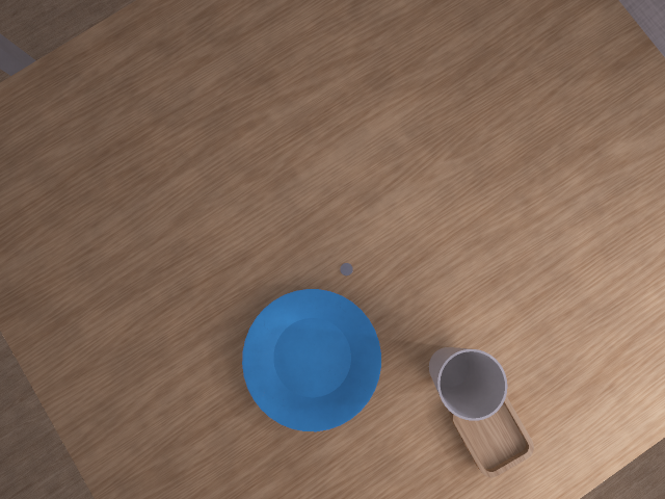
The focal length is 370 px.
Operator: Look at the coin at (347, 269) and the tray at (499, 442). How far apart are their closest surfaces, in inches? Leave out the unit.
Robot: 10
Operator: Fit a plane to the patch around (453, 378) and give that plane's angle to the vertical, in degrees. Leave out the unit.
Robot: 90
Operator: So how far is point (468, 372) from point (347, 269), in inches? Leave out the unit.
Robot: 9
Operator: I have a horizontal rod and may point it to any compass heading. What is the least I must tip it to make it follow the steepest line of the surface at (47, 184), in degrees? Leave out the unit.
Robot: 0
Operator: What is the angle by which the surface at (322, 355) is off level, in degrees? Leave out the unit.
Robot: 0
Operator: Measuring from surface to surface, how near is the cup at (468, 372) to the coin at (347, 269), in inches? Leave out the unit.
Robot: 7
